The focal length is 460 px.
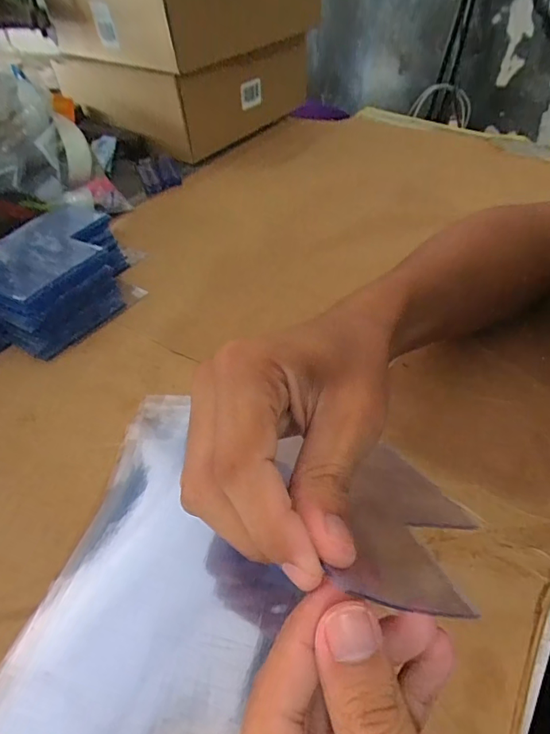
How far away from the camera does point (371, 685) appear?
0.418ft

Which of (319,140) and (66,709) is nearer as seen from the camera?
(66,709)

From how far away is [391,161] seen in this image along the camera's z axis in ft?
1.83

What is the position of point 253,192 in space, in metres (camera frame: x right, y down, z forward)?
(-0.025, -0.204, 0.539)

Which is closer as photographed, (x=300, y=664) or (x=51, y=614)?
(x=300, y=664)

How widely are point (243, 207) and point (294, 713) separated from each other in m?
0.48

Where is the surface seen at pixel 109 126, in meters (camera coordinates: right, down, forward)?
(-0.239, -0.347, 0.668)

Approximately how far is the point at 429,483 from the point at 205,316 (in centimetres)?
22.2

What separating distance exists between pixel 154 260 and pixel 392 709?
0.42m

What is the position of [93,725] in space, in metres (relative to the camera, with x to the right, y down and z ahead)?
(-0.077, 0.151, 0.195)

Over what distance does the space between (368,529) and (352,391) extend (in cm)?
11.2

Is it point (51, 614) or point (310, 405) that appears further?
point (51, 614)

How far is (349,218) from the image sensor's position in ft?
1.58

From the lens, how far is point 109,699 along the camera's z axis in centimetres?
20.1

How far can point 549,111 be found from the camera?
90.0cm

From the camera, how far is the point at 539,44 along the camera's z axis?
848 mm

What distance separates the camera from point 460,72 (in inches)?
35.87

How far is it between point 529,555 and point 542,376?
0.456 feet

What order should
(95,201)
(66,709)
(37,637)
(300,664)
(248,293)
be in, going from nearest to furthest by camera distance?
1. (300,664)
2. (66,709)
3. (37,637)
4. (248,293)
5. (95,201)

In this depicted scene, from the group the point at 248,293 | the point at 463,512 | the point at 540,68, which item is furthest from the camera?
the point at 540,68

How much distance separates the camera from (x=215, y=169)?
1.960ft

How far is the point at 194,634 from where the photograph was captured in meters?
0.22

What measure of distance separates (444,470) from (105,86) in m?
0.68
